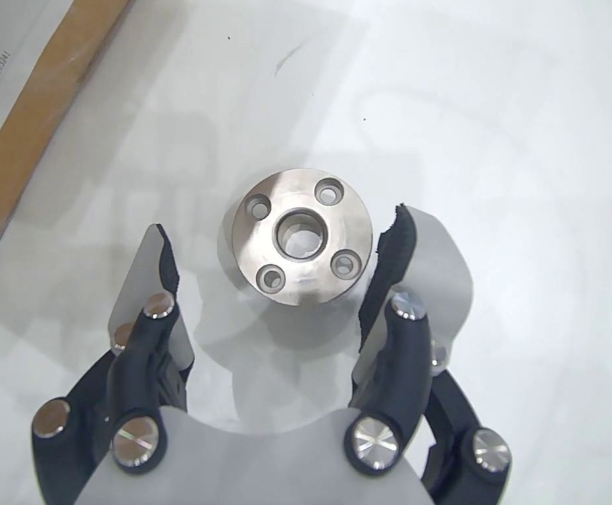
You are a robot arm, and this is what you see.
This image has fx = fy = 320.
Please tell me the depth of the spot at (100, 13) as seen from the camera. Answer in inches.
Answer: 5.9
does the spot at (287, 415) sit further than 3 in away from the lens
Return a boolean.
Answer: True
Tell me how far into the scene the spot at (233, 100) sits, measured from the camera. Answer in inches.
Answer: 6.3
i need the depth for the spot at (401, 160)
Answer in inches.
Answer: 6.2
